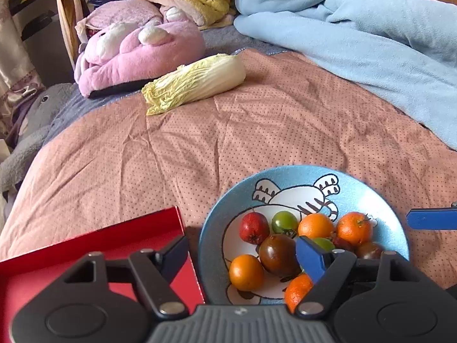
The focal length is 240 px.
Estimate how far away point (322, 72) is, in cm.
45.2
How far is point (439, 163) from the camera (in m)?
0.269
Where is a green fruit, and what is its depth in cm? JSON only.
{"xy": [285, 222], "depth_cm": 22.6}
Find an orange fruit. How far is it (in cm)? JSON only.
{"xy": [317, 225], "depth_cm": 21.3}
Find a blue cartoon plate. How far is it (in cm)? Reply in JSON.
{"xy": [303, 191], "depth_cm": 26.9}
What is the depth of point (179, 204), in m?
0.277
